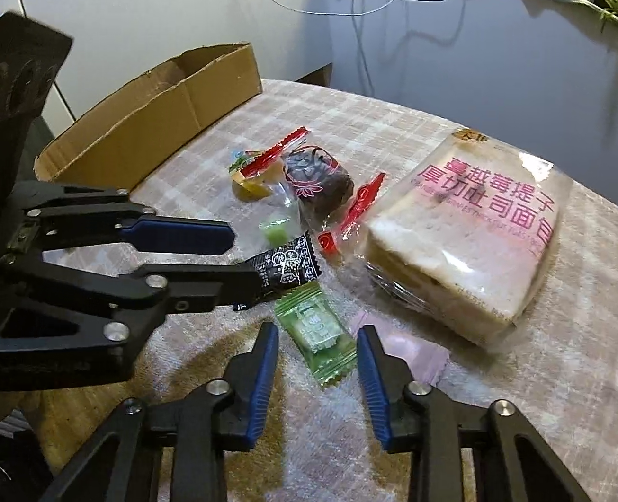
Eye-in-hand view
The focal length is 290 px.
* **the bread bag at x=473, y=262–the spot at x=480, y=35 distance:** 59.0 cm
* **range to the bread bag at x=473, y=262:** 10.8 cm
* **proximity winner the spot at x=480, y=35 vs the spot at x=122, y=236:** The spot at x=122, y=236
* **the spot at x=402, y=223 depth estimate:** 12.6 cm
* **farther from viewpoint the spot at x=503, y=133 vs the spot at x=305, y=419:** The spot at x=503, y=133
* **the spot at x=515, y=219 distance to camera:** 11.0 cm
